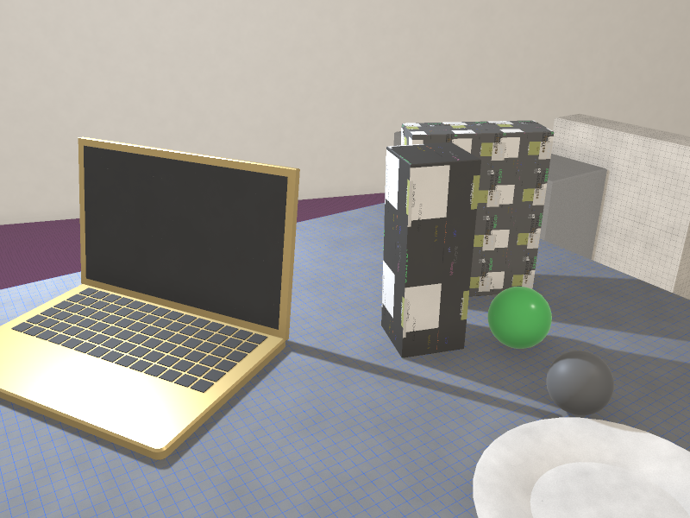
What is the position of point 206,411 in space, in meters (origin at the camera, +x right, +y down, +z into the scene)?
(-0.125, 0.138, 0.576)

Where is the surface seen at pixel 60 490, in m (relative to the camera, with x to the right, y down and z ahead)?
(-0.224, 0.182, 0.502)

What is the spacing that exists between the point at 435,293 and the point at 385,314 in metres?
0.085

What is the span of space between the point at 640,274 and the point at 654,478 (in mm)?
1361

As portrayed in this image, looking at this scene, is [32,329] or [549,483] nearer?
[549,483]

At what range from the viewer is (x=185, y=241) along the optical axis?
719 millimetres

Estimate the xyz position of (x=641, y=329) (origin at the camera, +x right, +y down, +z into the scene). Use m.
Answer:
(0.339, 0.080, 0.730)

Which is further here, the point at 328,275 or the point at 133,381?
the point at 328,275

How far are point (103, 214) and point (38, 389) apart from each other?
242 millimetres

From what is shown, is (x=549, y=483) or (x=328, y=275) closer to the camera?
(x=549, y=483)

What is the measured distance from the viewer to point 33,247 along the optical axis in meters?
2.676

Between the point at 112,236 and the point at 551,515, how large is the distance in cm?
56.7

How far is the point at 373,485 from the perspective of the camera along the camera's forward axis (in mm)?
508

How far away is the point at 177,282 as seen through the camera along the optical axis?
0.737m

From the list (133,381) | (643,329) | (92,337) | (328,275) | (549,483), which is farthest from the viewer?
(328,275)

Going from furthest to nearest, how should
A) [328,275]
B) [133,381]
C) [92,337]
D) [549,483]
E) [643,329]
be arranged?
[328,275] → [643,329] → [92,337] → [133,381] → [549,483]

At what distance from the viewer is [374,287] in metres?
0.824

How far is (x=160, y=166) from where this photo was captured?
0.714m

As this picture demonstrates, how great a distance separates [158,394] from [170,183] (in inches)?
9.51

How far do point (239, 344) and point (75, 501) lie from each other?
22.8 centimetres

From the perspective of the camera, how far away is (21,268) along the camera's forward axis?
249.0 centimetres

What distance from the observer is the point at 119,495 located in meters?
0.498

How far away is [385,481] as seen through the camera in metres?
0.512
